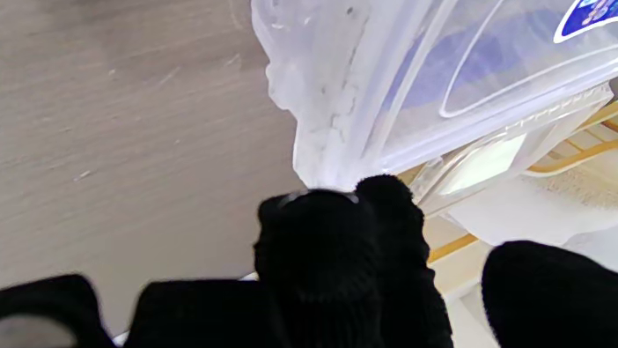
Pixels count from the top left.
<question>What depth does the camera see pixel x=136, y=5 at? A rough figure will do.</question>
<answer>Approx. 15 centimetres</answer>
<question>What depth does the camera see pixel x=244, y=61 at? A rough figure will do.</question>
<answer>Approx. 20 centimetres</answer>
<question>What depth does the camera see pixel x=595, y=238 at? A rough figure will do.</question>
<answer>Approx. 52 centimetres</answer>
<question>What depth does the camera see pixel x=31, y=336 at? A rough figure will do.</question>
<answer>Approx. 7 centimetres</answer>
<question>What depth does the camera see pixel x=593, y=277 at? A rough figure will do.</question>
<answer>Approx. 10 centimetres</answer>
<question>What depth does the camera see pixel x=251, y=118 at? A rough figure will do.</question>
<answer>Approx. 24 centimetres</answer>
